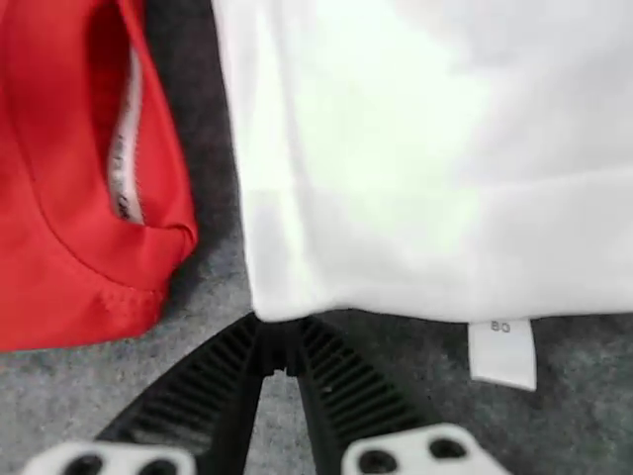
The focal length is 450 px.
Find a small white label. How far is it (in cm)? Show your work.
Position in the image: (501, 351)
Opposite edges: (469, 358), (535, 354)
Apparent size = √((535 - 469)² + (358 - 354)²) = 66 px
Actual size ≈ 1.7 cm
Depth = focal length · actual size / apparent size = 450 · 1.7 / 66 = 11.6 cm
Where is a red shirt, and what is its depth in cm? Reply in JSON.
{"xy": [70, 198], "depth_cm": 13.4}
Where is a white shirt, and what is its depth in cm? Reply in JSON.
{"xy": [396, 177], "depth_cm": 12.6}
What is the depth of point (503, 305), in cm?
11.8
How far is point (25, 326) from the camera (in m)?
0.131
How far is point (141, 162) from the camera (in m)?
0.140
